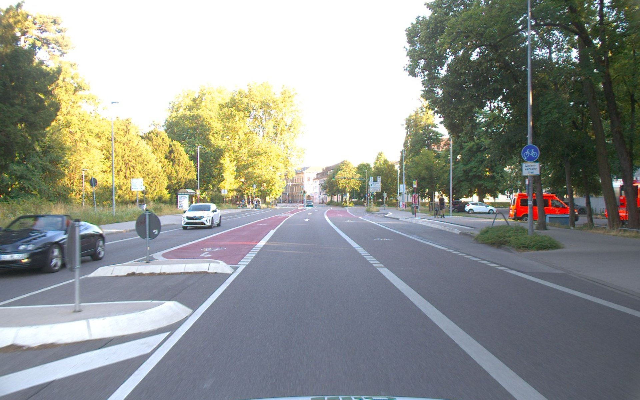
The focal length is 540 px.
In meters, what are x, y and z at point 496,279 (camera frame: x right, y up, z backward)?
(3.53, -1.63, -11.07)

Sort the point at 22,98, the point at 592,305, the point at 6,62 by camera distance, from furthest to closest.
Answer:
the point at 22,98 → the point at 6,62 → the point at 592,305

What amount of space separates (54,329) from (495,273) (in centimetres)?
914

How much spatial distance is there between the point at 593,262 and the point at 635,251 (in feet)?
8.53

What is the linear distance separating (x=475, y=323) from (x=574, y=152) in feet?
86.9

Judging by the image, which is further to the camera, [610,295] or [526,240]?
[526,240]

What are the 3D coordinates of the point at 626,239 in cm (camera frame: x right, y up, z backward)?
(1080, -147, -1928)

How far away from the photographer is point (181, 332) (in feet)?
20.8

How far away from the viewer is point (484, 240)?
864 inches

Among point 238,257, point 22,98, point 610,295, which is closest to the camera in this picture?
point 610,295

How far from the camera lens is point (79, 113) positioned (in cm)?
6319

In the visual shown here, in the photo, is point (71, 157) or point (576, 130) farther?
point (71, 157)

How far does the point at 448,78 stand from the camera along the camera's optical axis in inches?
1002

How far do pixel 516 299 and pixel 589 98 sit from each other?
22.9 meters

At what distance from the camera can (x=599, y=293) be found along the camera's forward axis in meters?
9.59

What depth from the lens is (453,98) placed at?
27563mm

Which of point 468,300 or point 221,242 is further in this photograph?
point 221,242

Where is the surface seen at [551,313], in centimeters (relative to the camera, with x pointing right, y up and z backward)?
(319, -158, -760)

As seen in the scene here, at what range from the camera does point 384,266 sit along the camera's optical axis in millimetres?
13008

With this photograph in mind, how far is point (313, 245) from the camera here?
18.9 metres

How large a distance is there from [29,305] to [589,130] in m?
31.8

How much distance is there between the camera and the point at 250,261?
45.5 feet

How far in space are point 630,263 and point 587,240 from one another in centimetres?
650
